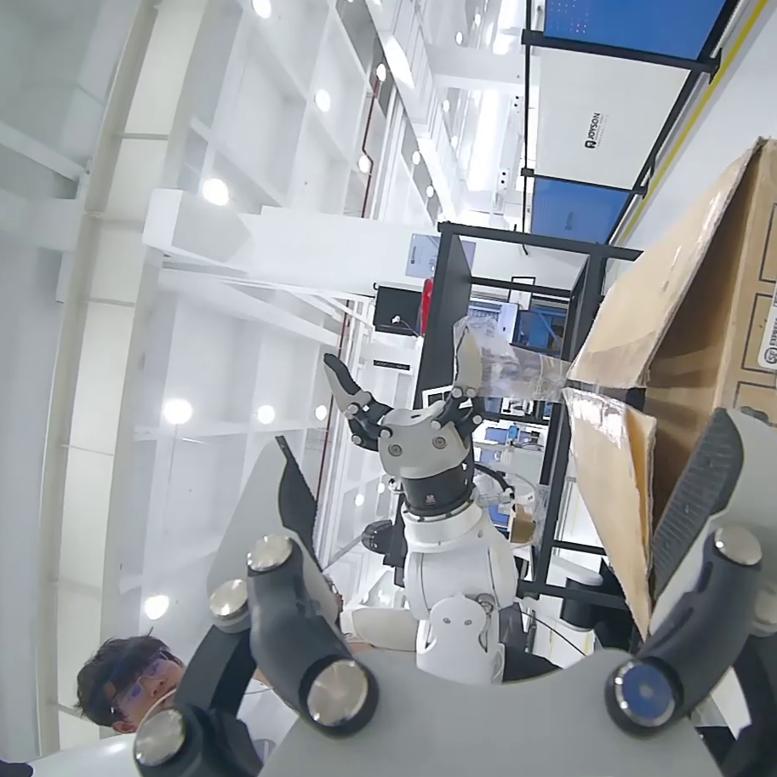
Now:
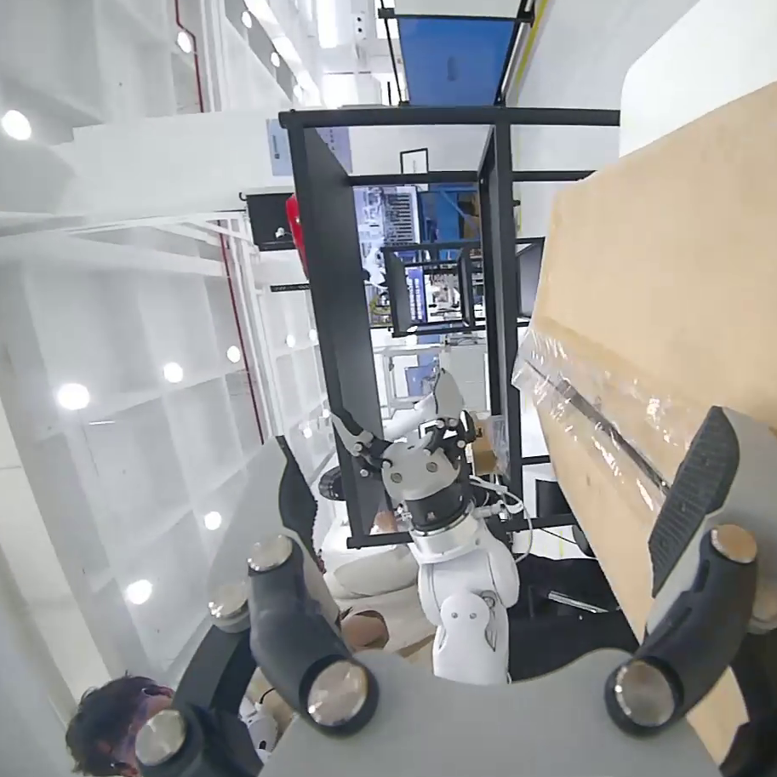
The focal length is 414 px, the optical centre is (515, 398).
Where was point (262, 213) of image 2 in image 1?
[387, 301]
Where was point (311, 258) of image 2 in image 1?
[431, 322]
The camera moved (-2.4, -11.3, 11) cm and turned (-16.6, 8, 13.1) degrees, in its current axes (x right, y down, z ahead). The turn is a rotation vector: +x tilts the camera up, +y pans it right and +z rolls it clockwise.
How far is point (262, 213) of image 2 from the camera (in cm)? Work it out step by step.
Match in image 1: (387, 301)
Lens distortion: too large to triangulate
Depth ≈ 323.6 cm
